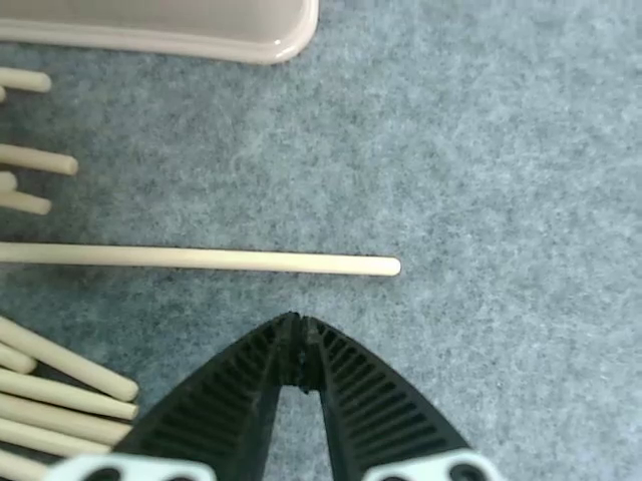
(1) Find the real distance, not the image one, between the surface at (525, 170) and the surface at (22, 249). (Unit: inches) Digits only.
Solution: 6.2
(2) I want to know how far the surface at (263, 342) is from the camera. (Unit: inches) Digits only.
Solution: 4.3
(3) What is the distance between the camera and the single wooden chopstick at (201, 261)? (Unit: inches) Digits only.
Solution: 5.3
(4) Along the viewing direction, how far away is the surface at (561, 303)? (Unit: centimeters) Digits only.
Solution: 14.5
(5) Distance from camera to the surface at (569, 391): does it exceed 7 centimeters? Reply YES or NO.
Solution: YES
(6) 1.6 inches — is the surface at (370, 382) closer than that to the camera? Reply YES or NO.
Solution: NO
